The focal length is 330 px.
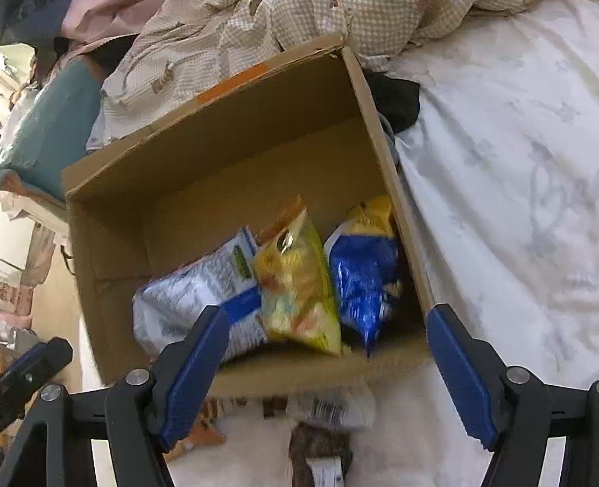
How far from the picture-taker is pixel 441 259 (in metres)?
0.238

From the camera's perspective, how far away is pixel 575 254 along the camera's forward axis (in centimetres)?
17.9

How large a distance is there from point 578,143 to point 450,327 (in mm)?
245

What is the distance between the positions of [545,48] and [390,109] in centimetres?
21.2

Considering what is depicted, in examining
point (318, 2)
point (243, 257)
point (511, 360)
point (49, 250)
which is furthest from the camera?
point (49, 250)

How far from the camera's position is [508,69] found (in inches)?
10.48

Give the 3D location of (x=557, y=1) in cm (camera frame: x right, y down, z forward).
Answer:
(34.9, -33.0, 25.5)

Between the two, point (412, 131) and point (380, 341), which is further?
point (412, 131)

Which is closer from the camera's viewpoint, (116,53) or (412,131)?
(412,131)

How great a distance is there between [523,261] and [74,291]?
1.818 metres

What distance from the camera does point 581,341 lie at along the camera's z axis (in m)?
0.156

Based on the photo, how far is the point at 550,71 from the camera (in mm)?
240

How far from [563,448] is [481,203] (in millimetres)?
202

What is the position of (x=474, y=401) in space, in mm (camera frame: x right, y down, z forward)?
(43, 41, 68)

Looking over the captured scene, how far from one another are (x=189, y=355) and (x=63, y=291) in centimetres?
192.3

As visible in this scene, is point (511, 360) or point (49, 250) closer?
point (511, 360)

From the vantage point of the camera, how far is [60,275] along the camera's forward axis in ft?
5.215

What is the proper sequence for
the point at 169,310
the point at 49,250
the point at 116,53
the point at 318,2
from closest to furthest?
the point at 169,310 → the point at 318,2 → the point at 116,53 → the point at 49,250

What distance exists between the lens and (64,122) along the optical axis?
0.565 meters

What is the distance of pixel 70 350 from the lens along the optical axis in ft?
0.538

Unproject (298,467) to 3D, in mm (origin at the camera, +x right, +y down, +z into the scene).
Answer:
(-5, 175, 217)

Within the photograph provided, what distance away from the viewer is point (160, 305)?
24.2cm

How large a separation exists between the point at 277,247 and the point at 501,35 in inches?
14.42
